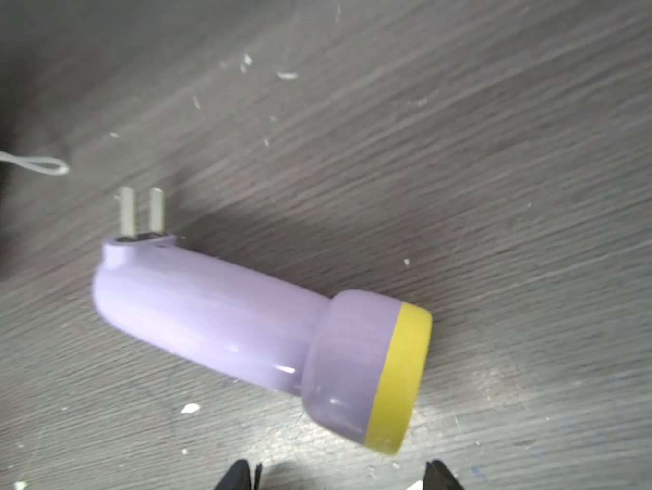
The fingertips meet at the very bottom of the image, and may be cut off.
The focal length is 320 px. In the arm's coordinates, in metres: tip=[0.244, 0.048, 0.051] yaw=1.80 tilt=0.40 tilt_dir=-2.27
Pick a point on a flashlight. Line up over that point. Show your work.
Flashlight: pixel (249, 333)
Spot straight below the gripper: (372, 404)
Offset right in the picture ~ -0.035 m
Offset up in the picture ~ 0.036 m
Picture right, in the arm's axes = (cos(yaw), sin(yaw)) = (cos(1.80), sin(1.80)) = (-0.227, 0.974)
Picture up, in the arm's axes = (-sin(yaw), cos(yaw)) = (-0.974, -0.227)
Move = offset right * picture right + offset up * picture up = -0.035 * (-0.227, 0.974) + 0.036 * (-0.974, -0.227) = (-0.027, -0.042) m
New position = tip + move = (0.244, 0.048) + (-0.027, -0.042) = (0.217, 0.006) m
Distance to move = sqrt((-0.027)**2 + (-0.042)**2) = 0.050 m
Lined up to begin with (within 0.02 m)? 0.050 >= 0.02, so no
